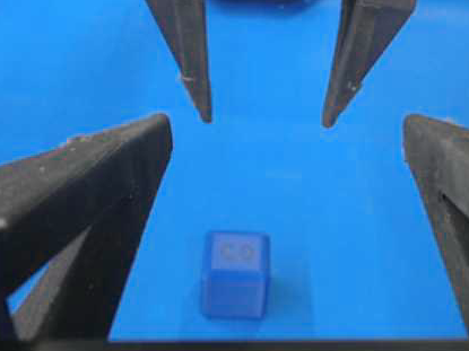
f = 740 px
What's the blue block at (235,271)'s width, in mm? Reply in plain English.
A grasp on the blue block at (235,271) requires a jaw opening of about 38 millimetres.
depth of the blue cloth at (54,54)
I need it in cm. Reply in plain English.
The range from the camera to the blue cloth at (54,54) is 64.7 centimetres.
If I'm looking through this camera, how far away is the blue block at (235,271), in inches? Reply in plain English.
Along the camera's viewing axis, the blue block at (235,271) is 16.6 inches out.
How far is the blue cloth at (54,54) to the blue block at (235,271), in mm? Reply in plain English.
Taking depth into account, the blue cloth at (54,54) and the blue block at (235,271) are 319 millimetres apart.
